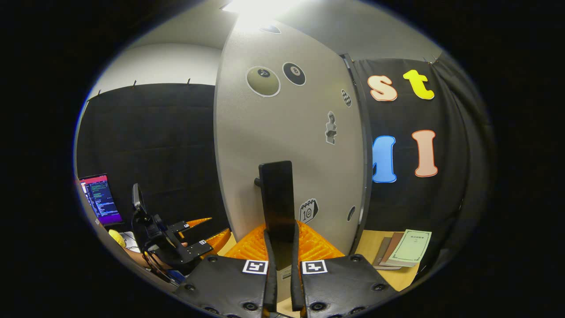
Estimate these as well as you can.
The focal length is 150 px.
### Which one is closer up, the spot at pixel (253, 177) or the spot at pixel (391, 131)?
The spot at pixel (253, 177).

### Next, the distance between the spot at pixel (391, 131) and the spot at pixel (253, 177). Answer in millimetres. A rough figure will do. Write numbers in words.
Eight hundred forty-nine millimetres.

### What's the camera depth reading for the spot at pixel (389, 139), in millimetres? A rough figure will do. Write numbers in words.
Six hundred thirty-eight millimetres.

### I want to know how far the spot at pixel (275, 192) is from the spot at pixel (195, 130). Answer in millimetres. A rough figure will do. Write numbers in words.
Eight hundred twenty-six millimetres.

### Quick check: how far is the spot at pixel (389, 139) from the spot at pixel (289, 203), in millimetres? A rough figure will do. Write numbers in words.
Eight hundred twenty millimetres.

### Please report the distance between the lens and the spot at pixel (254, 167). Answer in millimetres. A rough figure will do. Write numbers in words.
One hundred twenty-nine millimetres.

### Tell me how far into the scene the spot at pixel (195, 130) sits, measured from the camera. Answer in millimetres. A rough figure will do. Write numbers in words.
Seven hundred seven millimetres.

